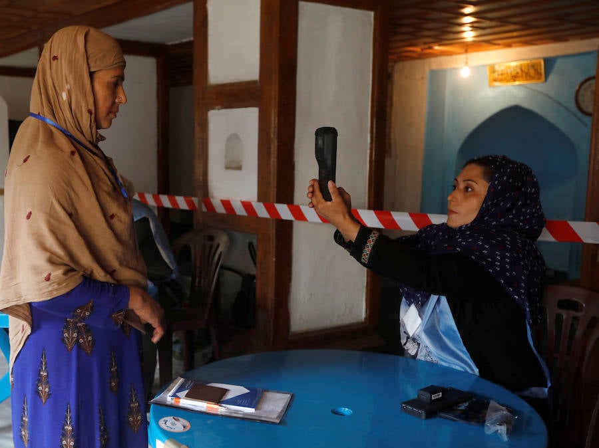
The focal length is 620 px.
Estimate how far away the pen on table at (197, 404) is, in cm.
159.5
